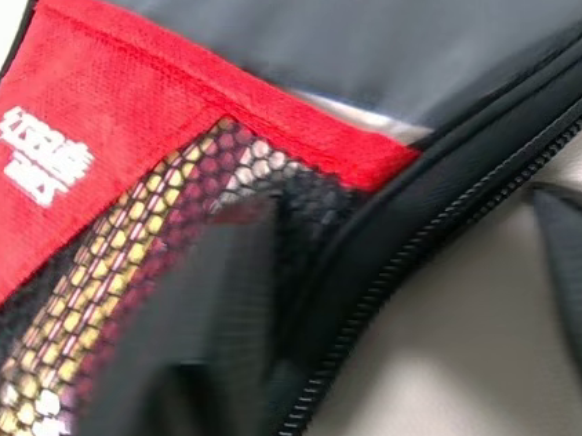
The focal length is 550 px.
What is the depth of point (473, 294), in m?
0.100
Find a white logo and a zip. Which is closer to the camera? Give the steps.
White logo: at (48, 162), depth ≈ 12.5 cm
Zip: at (389, 279), depth ≈ 9.4 cm
Compare the depths: 9.4 < 12.5
Closer to the camera: zip
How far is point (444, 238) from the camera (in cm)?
9.8
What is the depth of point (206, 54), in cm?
12.0
